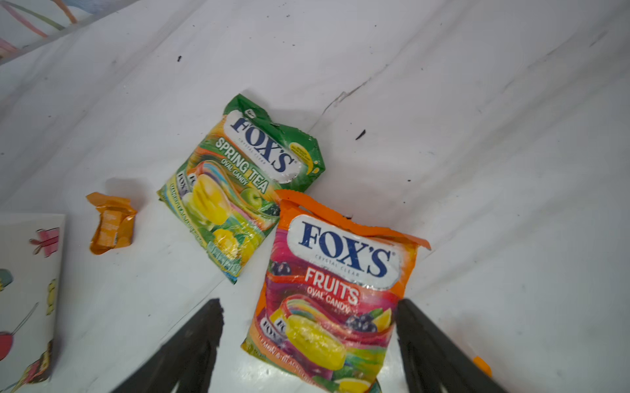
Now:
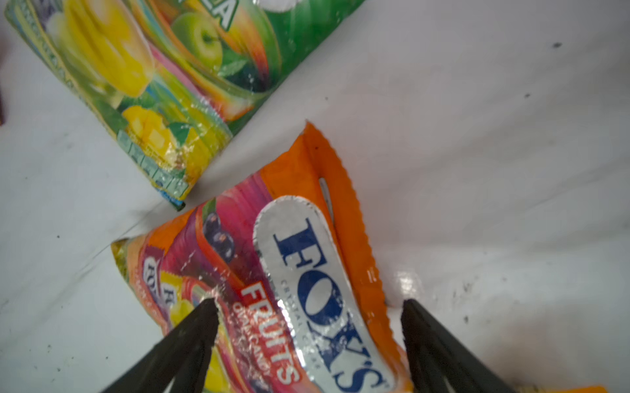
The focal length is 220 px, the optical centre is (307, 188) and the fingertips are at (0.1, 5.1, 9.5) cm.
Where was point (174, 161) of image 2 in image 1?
[235, 254]
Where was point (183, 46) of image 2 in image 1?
[245, 201]
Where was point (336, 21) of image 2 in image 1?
[310, 182]
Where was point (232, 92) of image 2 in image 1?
[265, 217]
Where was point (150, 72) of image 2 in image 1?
[228, 213]
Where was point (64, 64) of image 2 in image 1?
[187, 212]
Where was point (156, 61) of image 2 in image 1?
[232, 208]
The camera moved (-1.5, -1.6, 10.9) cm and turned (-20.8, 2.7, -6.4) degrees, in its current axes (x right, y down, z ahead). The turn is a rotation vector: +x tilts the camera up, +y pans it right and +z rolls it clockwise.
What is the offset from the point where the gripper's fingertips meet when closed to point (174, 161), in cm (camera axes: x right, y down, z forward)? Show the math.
In image 1: (235, 254)
Lens distortion: small
Corrected for the turn = (235, 254) rotated by (20.8, -2.7, 6.4) degrees = (224, 164)
Parallax in x = 224 - 174 = 50 px
Pixels from centre = 224 - 307 = -83 px
Depth = (focal length * move right - pixels from centre * move ahead) / parallax = (220 * (-1.5) - (-83) * 10.9) / 50 = (-330 - (-904.7)) / 50 = 574.7 / 50 = 11.5 cm
Right of the camera = (x - centre x) * depth / focal length = (174 - 307) * 11.5 / 220 = -7.0 cm
Down from the camera = (y - centre y) * depth / focal length = (161 - 188) * 11.5 / 220 = -1.4 cm
From the fingertips = (right, down, depth) - fingertips = (-7.0, -1.4, 11.5) - (0.1, 5.1, 9.5) = (-7.1, -6.5, 2.0) cm
Between the fingers? no
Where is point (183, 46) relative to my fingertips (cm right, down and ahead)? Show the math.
In image 1: (245, 201)
Lens distortion: small, but non-square pixels can throw off triangulation
Depth: about 9.4 cm
Right of the camera: about -5.3 cm
Down from the camera: about -5.7 cm
From the fingertips = (right, down, depth) - fingertips = (-5.3, -5.7, 9.4) - (0.1, 5.1, 9.5) = (-5.4, -10.8, -0.1) cm
Between the fingers? no
